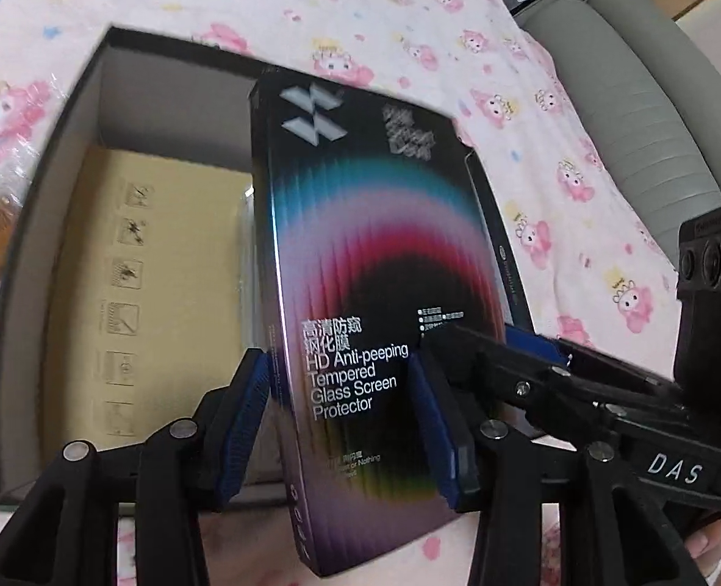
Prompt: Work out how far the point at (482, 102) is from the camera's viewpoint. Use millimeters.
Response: 537

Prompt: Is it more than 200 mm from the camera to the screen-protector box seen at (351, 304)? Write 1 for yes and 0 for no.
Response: 0

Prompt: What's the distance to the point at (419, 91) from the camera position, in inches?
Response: 18

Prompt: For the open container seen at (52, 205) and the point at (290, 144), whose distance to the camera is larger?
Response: open container seen at (52, 205)

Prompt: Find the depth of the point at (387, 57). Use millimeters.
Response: 444

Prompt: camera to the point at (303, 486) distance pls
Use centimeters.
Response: 10

